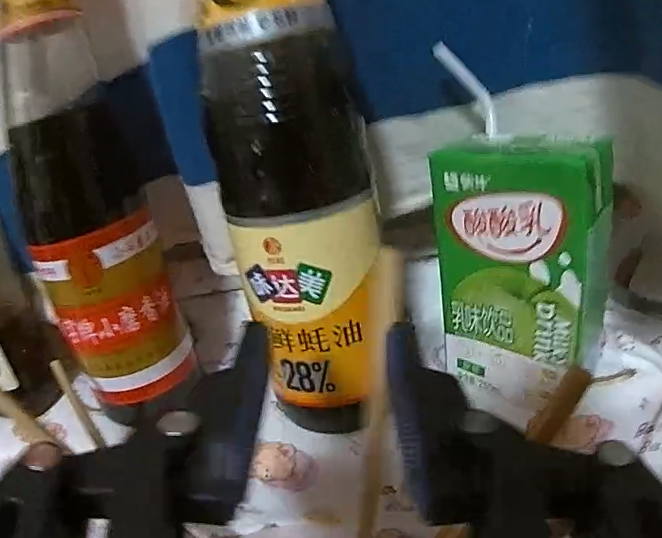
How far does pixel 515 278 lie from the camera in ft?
0.54

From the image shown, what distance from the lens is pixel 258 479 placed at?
182 millimetres

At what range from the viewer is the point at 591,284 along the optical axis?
14.5cm

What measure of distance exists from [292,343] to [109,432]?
117 millimetres

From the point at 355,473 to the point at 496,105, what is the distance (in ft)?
0.55

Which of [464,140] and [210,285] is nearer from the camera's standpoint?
[464,140]

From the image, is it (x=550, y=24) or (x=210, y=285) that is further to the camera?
(x=210, y=285)

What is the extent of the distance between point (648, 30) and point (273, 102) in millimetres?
124

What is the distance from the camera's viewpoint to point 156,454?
7.3 centimetres

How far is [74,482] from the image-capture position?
0.225 ft

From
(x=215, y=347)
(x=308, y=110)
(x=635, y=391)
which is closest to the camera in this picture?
(x=308, y=110)

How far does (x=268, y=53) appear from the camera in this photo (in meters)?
0.13

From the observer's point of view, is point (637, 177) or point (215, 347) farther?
point (215, 347)

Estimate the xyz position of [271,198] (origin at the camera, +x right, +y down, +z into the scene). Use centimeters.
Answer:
(-1.9, -2.3, 14.9)

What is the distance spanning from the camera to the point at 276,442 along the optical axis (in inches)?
7.48

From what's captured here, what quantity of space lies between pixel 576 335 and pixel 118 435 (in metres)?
0.21

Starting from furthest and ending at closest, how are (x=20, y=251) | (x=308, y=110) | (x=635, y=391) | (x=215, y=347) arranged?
(x=215, y=347)
(x=20, y=251)
(x=635, y=391)
(x=308, y=110)

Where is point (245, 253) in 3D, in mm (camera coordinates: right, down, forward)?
(-30, -5, 163)

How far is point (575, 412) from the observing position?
0.17 metres

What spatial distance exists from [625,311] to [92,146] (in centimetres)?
26.0

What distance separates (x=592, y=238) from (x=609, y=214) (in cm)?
2.4

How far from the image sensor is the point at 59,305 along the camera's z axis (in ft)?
0.59

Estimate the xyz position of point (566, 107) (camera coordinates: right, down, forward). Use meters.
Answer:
(0.104, -0.068, 0.176)
